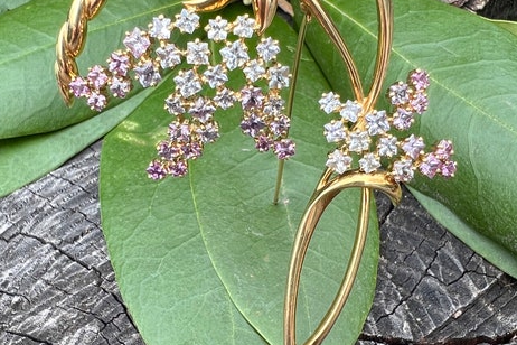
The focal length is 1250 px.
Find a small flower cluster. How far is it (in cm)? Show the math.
Location: (197, 85)
Opposite edges: (76, 76), (282, 99)
Apparent size = √((282 − 76)² + (99 − 76)²) = 207 px
True size ≈ 2.2 cm
Depth = focal length × true size ÷ apparent size = 1250 × 2.2 ÷ 207 = 13.3 cm
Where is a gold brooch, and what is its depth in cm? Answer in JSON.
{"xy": [262, 99], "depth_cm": 13.4}
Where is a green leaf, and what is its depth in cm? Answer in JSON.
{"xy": [228, 250], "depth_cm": 14.2}
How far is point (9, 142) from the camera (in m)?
0.157
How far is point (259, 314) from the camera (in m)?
0.139
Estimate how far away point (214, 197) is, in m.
0.147
